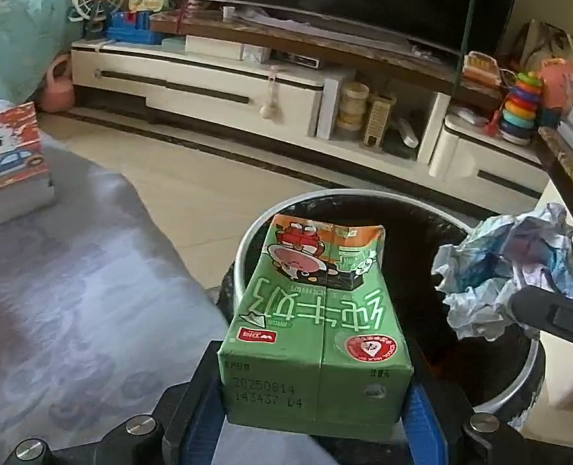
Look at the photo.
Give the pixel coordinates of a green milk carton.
<317, 321>
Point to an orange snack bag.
I don't see the orange snack bag anywhere in the frame.
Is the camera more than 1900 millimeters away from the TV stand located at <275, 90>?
No.
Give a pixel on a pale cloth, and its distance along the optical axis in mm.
<49, 309>, 196 millimeters
